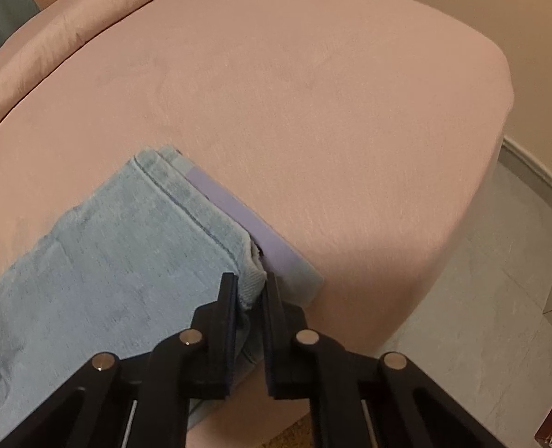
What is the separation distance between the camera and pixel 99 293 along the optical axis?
0.134 metres

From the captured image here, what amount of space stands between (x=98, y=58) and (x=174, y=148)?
1.004 feet

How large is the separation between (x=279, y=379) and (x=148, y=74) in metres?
0.290

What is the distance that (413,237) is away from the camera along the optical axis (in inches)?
5.09

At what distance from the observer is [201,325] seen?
0.087 meters

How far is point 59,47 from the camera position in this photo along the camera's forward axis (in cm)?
34.3

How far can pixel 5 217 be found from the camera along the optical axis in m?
0.194

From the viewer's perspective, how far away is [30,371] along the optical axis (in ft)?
0.384

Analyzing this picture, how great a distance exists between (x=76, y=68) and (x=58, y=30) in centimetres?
15.7

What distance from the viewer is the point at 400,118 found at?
0.163 meters

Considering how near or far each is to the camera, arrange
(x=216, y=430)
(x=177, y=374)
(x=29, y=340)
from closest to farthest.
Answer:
(x=177, y=374)
(x=216, y=430)
(x=29, y=340)

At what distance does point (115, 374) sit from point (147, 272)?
0.265 feet

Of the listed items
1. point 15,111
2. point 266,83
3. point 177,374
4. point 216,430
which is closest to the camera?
point 177,374

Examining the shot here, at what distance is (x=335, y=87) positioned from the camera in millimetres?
184

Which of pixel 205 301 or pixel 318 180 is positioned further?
pixel 318 180

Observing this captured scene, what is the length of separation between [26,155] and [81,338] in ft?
0.851

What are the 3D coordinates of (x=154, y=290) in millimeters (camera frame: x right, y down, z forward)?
(-60, 34, 131)

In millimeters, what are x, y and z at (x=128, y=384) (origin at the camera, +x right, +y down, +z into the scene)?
(-39, 45, 62)

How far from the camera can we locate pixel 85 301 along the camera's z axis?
133mm

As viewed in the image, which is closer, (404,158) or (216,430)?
(216,430)

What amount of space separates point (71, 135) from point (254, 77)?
0.629 feet

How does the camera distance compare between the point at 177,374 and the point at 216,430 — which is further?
the point at 216,430

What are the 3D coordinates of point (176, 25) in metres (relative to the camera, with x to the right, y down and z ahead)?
(-0.126, -0.262, 0.294)
